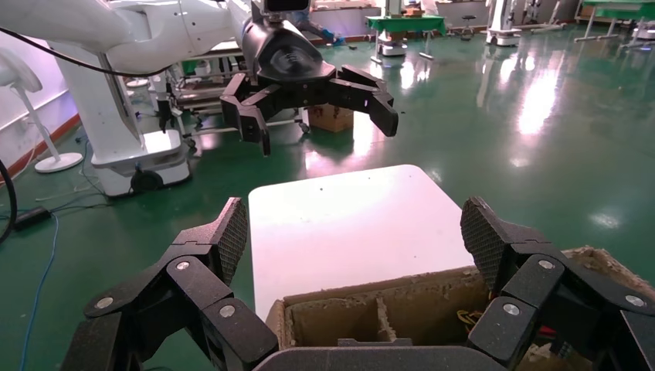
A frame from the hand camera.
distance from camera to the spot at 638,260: 180.0 centimeters
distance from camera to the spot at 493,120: 326.9 centimeters
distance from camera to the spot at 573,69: 450.8 centimeters
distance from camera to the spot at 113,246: 193.9 centimeters
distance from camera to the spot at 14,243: 198.2 centimeters
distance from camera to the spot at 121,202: 230.0 centimeters
